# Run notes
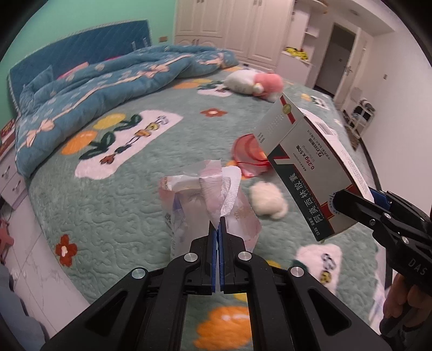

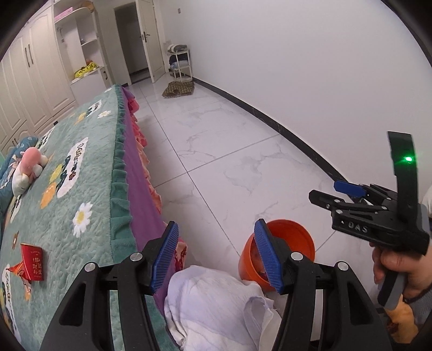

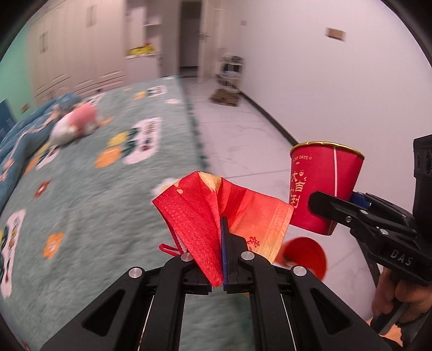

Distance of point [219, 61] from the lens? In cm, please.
283.3
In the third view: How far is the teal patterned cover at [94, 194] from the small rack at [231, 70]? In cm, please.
252.6
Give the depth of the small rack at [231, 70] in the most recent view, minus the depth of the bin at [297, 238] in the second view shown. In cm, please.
157.9
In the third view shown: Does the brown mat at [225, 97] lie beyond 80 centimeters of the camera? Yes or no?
yes
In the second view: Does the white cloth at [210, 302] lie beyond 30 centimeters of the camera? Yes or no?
no
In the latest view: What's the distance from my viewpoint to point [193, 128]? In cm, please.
57.6
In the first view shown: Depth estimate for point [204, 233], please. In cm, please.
11.9
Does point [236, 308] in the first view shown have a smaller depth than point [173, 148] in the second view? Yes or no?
yes
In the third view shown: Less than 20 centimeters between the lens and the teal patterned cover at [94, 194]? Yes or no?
no
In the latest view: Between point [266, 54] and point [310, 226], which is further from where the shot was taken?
point [266, 54]
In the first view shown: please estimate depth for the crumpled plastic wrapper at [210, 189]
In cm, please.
12.3
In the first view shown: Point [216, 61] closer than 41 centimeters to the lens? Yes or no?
no
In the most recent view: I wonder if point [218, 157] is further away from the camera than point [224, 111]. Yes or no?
no
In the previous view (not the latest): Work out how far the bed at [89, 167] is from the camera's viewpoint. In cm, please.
34.0
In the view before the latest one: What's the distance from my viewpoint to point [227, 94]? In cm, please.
159.7
